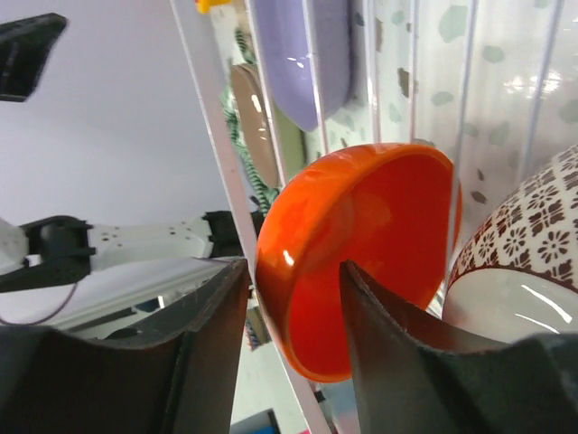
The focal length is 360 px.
(1) Along the tool's pointing axis, how far past the tip is the lilac plate near (280, 17)? I need it in m.
Solution: 0.275 m.
(2) I want to know the distance between the gripper fingertips and the tan plate near (239, 71). I need it in m.
Solution: 0.335 m.
(3) how much left or right till im lined up with the lilac plate near (280, 17)
I need it in m.
Solution: Left: 0.014 m.
